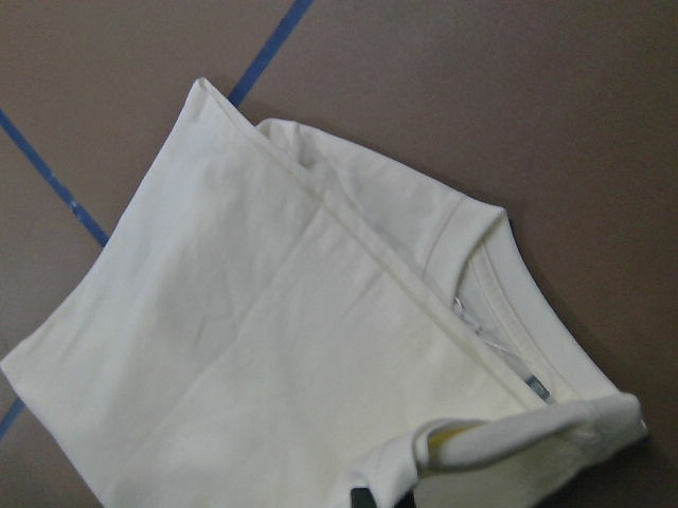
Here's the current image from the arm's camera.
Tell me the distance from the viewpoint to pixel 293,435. approx. 31.2 centimetres
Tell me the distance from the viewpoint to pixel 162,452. approx. 35.3 centimetres
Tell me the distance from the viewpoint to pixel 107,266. approx. 36.8 centimetres
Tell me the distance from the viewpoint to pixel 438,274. approx. 27.7 centimetres
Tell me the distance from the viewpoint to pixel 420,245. approx. 28.0 centimetres
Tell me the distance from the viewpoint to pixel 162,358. approx. 35.3 centimetres
